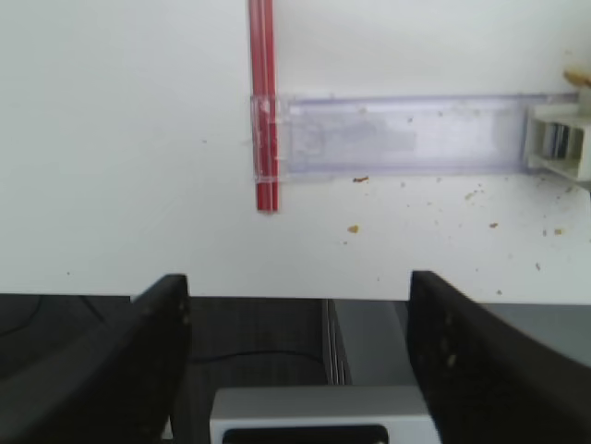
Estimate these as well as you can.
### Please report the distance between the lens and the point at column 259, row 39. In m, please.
0.198

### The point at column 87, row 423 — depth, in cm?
6.5

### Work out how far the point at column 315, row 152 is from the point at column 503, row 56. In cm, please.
9.1

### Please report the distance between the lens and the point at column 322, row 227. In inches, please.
8.8

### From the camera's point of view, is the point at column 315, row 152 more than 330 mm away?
Nope.

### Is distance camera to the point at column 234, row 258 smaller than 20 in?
Yep.

